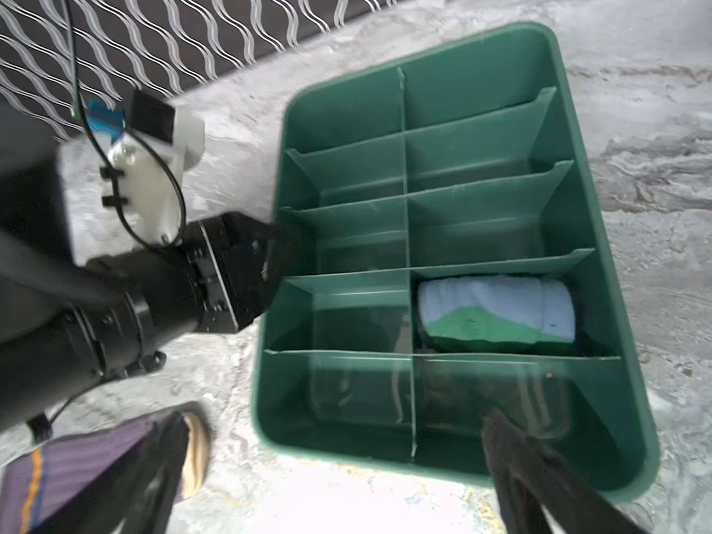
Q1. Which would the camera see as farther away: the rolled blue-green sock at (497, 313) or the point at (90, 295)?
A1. the rolled blue-green sock at (497, 313)

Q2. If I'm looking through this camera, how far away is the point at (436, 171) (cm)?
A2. 31.0 cm

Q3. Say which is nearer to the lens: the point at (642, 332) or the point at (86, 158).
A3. the point at (642, 332)

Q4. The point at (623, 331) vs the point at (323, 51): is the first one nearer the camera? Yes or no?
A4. yes

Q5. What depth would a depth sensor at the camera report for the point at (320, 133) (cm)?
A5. 32.2 cm

